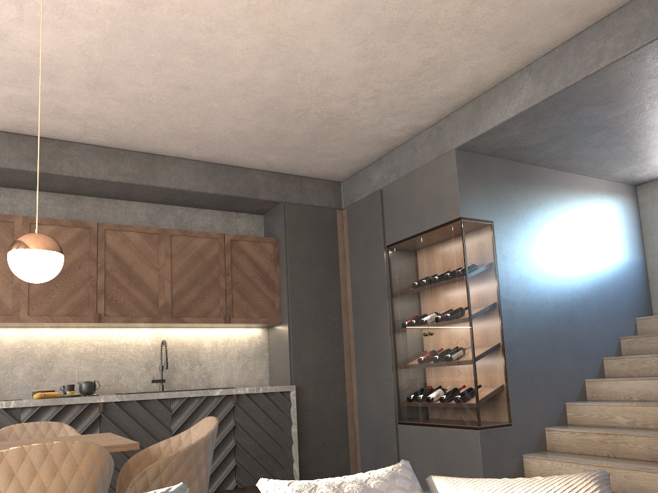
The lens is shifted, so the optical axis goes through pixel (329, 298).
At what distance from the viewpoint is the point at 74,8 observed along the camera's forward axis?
3076 millimetres

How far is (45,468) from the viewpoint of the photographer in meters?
1.85

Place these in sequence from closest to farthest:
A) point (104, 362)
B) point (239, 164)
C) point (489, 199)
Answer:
point (489, 199) → point (104, 362) → point (239, 164)

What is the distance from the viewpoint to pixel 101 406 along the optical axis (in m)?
4.43

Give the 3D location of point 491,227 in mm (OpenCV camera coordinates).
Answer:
(1308, -572, 4575)

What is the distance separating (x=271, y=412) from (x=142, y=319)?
1406 mm

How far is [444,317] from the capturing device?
457cm

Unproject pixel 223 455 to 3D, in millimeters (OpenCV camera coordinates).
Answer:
(-900, 1346, 4862)

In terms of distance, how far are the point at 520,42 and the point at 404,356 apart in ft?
8.61

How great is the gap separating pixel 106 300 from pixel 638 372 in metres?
4.51

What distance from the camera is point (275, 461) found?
5085mm

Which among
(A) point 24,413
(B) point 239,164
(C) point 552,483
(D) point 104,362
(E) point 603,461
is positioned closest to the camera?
(C) point 552,483

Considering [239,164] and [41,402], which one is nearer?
[41,402]

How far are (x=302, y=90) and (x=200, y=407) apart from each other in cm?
271

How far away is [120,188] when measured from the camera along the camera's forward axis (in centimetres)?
502

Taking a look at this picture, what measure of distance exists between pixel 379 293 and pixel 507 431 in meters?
1.70

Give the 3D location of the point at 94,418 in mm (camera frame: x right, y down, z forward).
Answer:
(-1814, 933, 4394)

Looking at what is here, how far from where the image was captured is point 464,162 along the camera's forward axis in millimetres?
4532

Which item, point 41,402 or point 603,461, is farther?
point 41,402

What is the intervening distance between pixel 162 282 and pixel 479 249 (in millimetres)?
2734

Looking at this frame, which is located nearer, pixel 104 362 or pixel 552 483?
pixel 552 483

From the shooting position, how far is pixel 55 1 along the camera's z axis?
3019 mm

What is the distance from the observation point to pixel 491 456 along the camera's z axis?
422 centimetres
